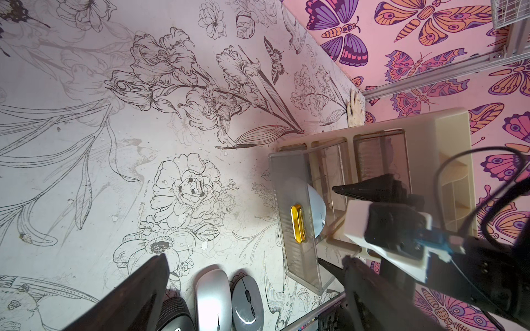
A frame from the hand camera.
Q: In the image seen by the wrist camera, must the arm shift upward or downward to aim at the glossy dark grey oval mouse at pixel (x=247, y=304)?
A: down
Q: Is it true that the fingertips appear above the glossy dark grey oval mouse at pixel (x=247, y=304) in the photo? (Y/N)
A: Y
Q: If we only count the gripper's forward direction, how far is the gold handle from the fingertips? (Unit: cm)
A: 12.5
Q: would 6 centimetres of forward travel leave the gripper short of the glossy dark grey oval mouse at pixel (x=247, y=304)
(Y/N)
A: Y
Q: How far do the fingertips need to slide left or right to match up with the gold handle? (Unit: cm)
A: right by 5.8
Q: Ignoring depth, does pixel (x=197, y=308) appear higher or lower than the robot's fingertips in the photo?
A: lower
